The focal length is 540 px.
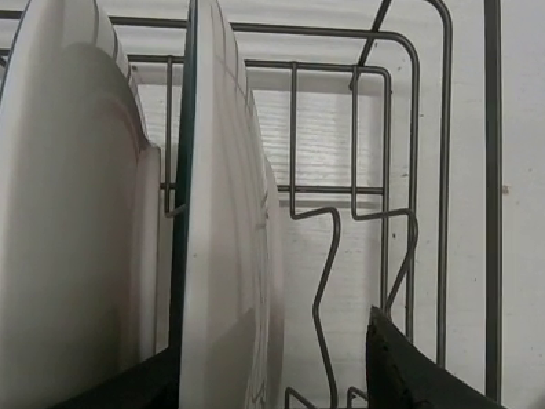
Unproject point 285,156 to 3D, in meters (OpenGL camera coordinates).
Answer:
(0.007, 0.025, -0.290)

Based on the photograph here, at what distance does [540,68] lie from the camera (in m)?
0.297

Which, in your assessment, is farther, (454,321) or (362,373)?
(454,321)

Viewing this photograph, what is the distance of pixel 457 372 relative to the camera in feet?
0.911

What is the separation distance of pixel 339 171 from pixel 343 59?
0.060m

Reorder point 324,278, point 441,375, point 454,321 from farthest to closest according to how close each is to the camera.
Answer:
point 454,321, point 324,278, point 441,375

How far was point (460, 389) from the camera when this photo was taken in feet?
0.276

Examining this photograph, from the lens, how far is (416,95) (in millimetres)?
275

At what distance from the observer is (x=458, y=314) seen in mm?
281

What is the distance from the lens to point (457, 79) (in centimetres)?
29.6

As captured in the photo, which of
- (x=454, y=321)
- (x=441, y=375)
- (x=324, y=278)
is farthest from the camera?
(x=454, y=321)

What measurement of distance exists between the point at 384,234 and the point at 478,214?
0.054 m

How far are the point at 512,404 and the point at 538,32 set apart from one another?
208 millimetres

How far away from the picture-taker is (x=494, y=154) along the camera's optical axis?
0.595ft

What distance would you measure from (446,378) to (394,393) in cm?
1.1

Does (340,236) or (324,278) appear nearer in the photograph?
(324,278)

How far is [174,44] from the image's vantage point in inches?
11.66

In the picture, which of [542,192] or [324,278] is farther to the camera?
[542,192]

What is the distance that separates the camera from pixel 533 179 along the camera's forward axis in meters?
0.290

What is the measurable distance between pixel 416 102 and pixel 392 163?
0.034m

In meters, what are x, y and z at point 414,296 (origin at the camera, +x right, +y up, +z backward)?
(0.077, -0.050, -0.282)

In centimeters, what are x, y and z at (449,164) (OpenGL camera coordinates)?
(9.7, 2.2, -29.0)

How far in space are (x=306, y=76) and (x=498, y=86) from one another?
13.1 cm
